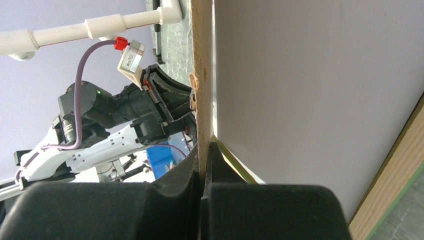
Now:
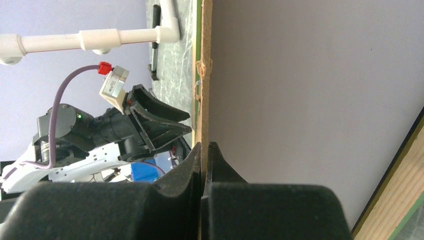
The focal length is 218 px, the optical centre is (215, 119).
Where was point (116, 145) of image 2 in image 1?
[132, 128]
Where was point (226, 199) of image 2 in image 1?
on the gripper
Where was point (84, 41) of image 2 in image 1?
[91, 29]
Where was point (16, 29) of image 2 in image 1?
[22, 26]
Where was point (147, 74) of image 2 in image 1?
[152, 59]
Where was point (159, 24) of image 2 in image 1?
[159, 5]
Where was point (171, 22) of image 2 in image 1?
[172, 2]
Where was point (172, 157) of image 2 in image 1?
[186, 137]
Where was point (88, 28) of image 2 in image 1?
[90, 18]
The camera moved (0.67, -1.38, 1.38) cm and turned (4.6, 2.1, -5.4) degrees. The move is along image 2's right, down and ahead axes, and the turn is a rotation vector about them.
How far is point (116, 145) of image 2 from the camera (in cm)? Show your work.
In image 1: (132, 128)
Lens distortion: small
With the camera's turn undone = (132, 128) rotated by (-4.6, -2.1, 5.4) degrees = (121, 137)
Parallax in y = 137 - 145 = -8 px, too small to triangulate
Depth ≈ 58.6 cm
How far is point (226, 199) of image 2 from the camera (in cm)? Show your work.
In image 1: it moves with the camera, so can't triangulate
Depth ≈ 3.2 cm
